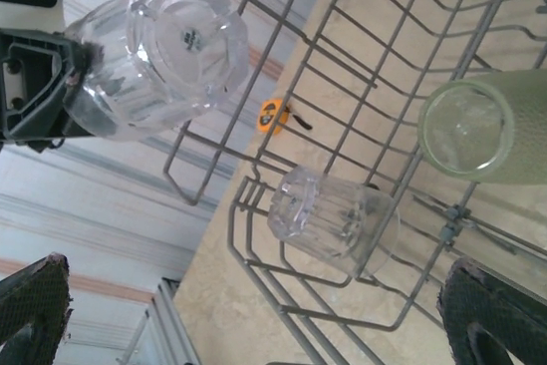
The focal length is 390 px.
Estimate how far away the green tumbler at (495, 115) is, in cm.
21.8
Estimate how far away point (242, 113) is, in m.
0.781
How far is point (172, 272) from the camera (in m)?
0.802
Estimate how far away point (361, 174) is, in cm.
46.6
